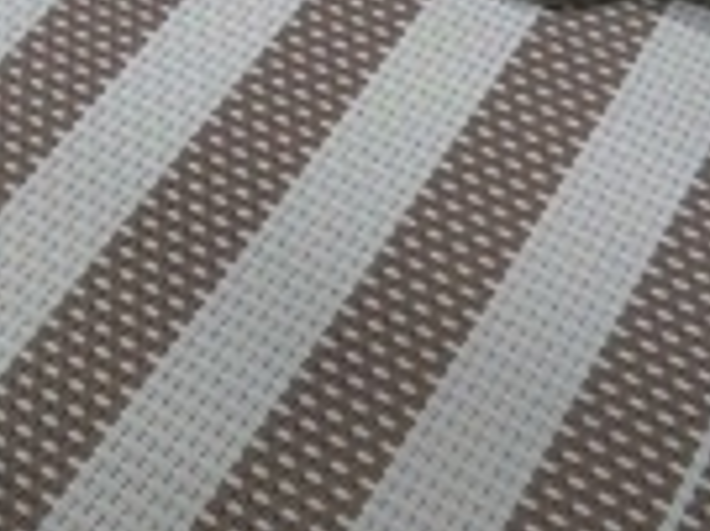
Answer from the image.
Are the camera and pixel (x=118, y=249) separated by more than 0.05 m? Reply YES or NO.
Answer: YES
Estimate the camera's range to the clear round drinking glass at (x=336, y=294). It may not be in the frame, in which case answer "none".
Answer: none
